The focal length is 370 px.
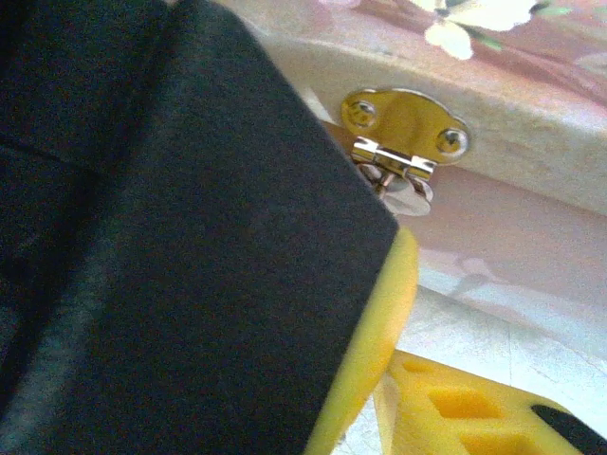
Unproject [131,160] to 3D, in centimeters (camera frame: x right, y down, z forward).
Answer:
(-1.5, -0.6, 3.4)

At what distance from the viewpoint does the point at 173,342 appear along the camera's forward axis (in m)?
0.04

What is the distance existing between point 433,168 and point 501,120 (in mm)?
14

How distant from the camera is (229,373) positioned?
3.9cm

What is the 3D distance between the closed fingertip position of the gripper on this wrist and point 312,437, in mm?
46

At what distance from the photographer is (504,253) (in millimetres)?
96

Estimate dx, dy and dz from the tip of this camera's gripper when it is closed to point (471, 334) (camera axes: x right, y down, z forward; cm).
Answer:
(8.0, 1.5, 8.1)

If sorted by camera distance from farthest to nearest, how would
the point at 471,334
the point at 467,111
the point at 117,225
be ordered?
the point at 471,334, the point at 467,111, the point at 117,225

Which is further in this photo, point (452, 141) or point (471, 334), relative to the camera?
point (471, 334)

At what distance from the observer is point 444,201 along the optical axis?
83 millimetres

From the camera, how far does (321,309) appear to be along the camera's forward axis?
43mm

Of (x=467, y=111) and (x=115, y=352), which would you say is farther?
(x=467, y=111)

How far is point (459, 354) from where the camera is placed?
0.569ft

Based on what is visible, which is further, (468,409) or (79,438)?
(468,409)

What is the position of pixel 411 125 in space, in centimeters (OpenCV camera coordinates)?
(2.0, -1.8, 6.6)

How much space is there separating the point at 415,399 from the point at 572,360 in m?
0.15

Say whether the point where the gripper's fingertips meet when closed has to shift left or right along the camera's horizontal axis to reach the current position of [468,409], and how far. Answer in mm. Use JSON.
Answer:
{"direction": "right", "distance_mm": 32}

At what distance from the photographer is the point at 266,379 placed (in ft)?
0.14

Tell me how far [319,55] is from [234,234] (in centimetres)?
4.2

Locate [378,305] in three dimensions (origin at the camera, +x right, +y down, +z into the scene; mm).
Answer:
(10, 10, 48)

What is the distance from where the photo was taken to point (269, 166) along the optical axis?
37mm

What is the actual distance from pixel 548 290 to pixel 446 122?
73mm

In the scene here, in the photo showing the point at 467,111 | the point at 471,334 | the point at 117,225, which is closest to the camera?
the point at 117,225

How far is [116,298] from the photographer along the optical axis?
0.03 m

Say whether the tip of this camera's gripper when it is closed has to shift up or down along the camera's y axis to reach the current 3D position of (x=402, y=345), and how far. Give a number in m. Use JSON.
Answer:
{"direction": "down", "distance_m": 0.020}

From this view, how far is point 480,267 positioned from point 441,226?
0.95 inches

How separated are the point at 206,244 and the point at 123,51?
1.9cm
